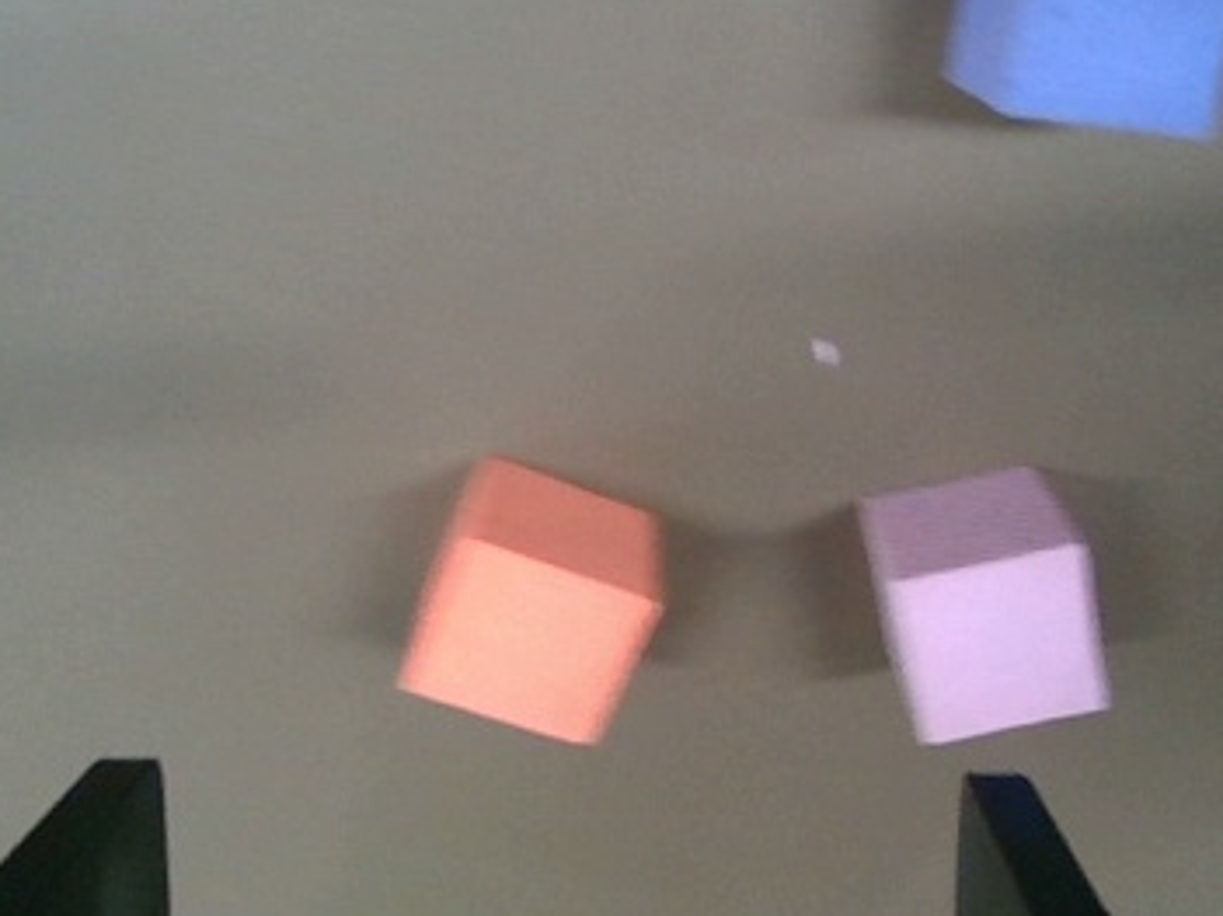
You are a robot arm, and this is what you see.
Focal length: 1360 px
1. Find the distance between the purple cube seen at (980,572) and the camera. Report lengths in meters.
In this image, the depth of the purple cube seen at (980,572) is roughly 0.419 meters.
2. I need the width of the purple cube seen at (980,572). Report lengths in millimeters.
The span of the purple cube seen at (980,572) from edge to edge is 66 millimeters.
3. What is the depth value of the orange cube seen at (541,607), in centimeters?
From the viewpoint of this photo, the orange cube seen at (541,607) is 41.7 centimeters away.
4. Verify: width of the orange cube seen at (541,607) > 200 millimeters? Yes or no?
No.
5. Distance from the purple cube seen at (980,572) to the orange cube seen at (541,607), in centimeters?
As the crow flies, the orange cube seen at (541,607) to the purple cube seen at (980,572) is 13.7 centimeters.
